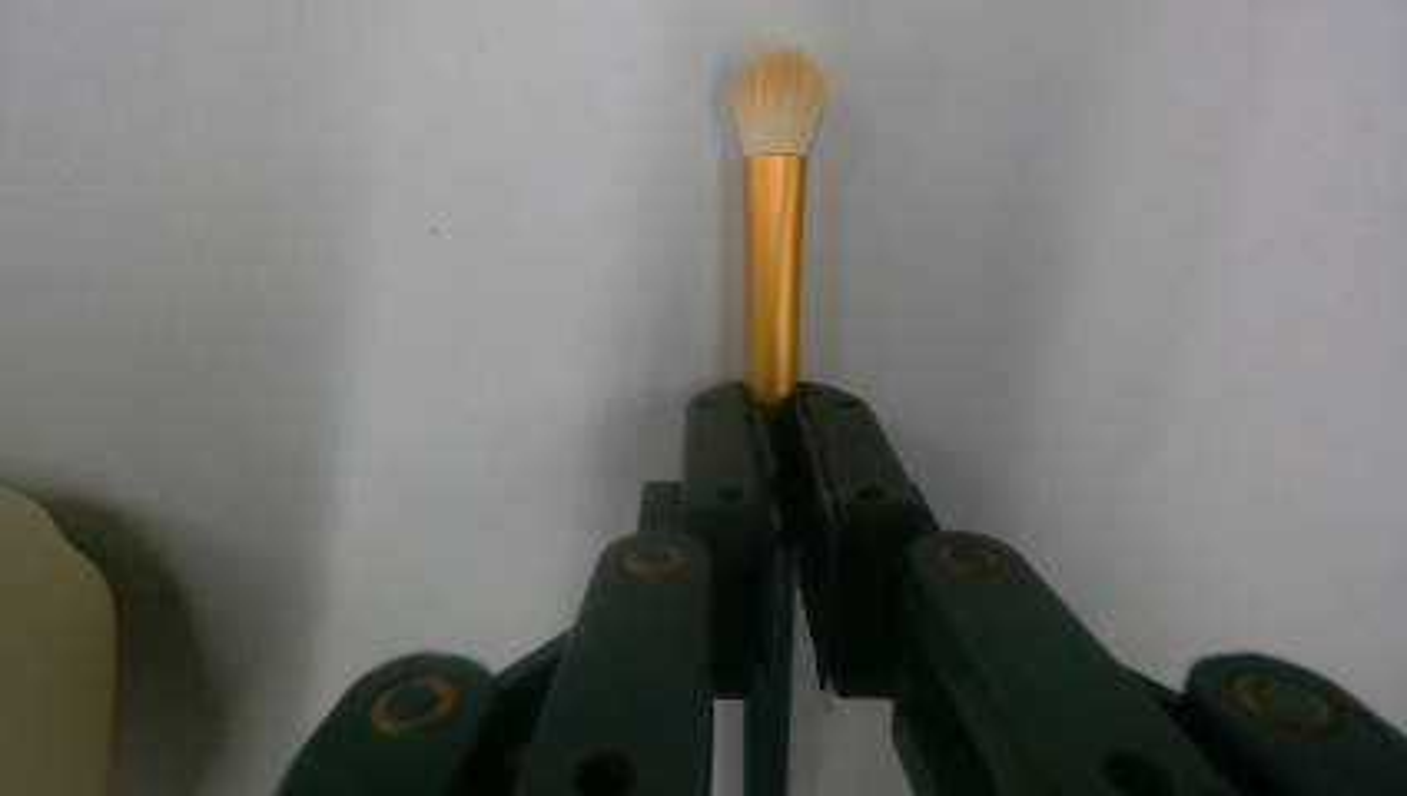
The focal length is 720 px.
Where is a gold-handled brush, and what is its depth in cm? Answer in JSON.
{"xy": [778, 91], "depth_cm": 8.2}
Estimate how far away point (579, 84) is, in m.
0.097
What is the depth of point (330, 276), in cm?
9.8
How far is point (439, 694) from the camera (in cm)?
5.6
